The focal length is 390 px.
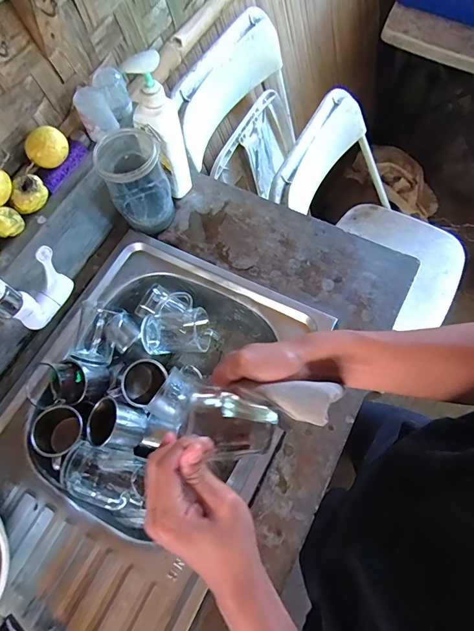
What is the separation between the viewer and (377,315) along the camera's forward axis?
0.61 m

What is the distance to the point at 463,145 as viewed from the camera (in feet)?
5.55

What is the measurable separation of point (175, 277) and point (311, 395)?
391mm

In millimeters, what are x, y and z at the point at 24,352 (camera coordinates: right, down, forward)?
(-350, 61, 636)

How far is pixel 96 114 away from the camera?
23.64 inches

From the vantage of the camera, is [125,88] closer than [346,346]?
No

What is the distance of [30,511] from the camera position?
543mm

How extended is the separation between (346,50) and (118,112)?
1144mm

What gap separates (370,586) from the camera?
0.31 m

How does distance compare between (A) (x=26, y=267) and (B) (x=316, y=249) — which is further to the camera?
(B) (x=316, y=249)

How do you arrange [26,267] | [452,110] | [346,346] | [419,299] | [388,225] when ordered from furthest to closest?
[452,110] > [388,225] > [419,299] > [26,267] > [346,346]

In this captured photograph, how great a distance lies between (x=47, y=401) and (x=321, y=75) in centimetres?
136.4

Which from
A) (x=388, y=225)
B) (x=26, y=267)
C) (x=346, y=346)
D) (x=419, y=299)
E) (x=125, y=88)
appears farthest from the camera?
(x=388, y=225)

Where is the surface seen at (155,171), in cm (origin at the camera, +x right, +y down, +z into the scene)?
(-13.2, -23.2, 62.1)

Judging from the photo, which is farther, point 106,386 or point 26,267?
point 106,386

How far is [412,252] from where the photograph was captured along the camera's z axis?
1.17 meters

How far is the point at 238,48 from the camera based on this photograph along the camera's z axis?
0.83 m

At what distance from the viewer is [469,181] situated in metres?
1.67

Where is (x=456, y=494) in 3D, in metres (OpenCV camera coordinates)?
(0.181, 0.148, 0.317)

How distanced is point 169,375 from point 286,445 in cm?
20.4

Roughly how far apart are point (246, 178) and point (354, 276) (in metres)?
0.49

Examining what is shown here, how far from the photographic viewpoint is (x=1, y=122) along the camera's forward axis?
21.54 inches

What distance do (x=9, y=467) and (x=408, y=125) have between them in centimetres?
188.8
